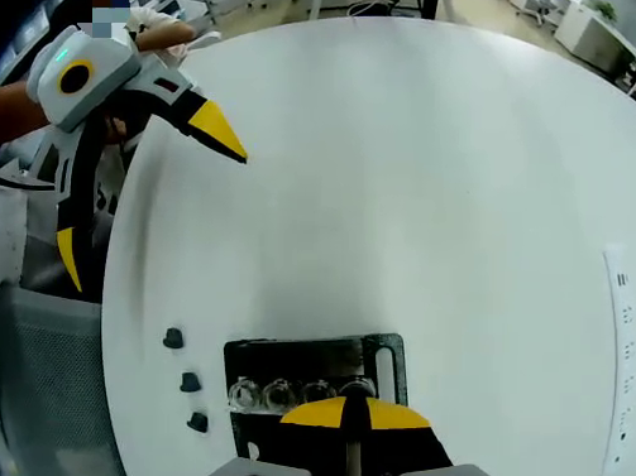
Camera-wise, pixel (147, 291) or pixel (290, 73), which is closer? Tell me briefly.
Pixel (147, 291) is closest.
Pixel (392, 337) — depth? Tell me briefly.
I'd estimate 17.7 centimeters.
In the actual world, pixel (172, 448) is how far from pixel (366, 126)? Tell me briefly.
Estimated: 37.0 centimeters.
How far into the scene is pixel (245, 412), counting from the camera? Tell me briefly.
It's 13.1 centimeters away.
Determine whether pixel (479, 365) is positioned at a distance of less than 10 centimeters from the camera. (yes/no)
No.
